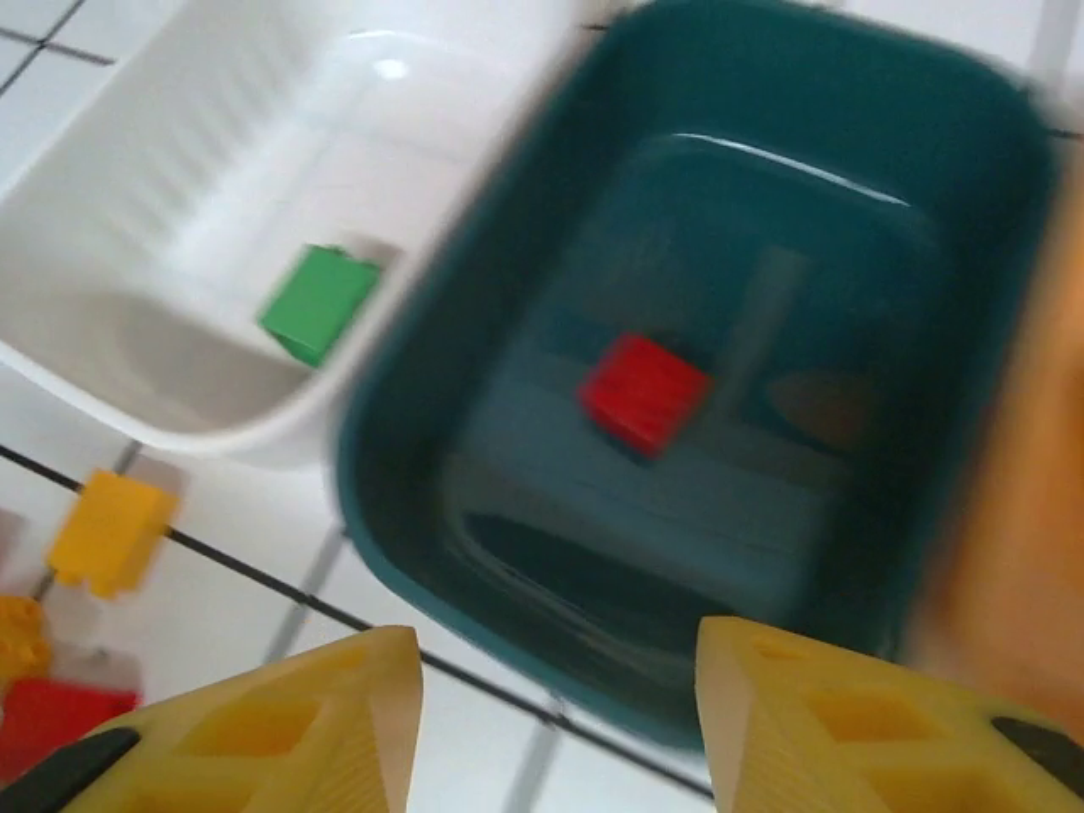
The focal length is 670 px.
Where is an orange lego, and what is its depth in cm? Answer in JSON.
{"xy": [107, 541], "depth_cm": 24.5}
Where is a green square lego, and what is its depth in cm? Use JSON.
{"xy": [317, 300], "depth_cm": 25.2}
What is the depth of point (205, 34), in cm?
28.6
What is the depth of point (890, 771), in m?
0.06
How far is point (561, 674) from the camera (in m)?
0.17
